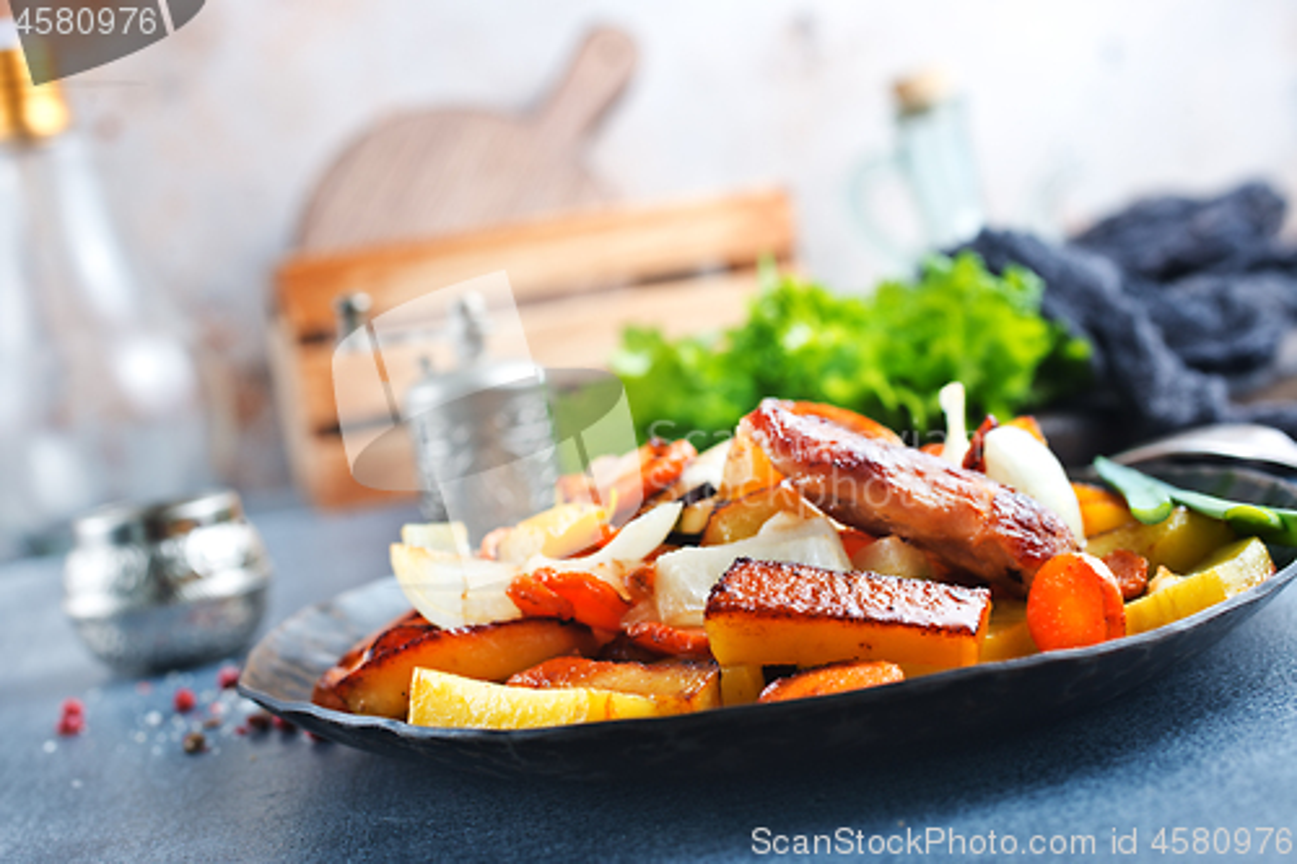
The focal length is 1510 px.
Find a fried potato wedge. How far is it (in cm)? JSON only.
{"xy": [444, 655], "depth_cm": 41.3}
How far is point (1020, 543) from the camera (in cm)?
40.3
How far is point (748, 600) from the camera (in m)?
0.37
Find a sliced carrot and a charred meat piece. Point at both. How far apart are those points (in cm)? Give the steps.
Sliced carrot: at (833, 681), depth ≈ 36.5 cm
Charred meat piece: at (911, 496), depth ≈ 40.1 cm
Offset in the image plane ≈ 5.0 cm
Depth offset = 40.1 − 36.5 = 3.6 cm
Straight-line distance = √(offset in the image plane² + depth offset²) = √(5.0² + 3.6²) = 6.2 cm
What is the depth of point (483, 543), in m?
0.47
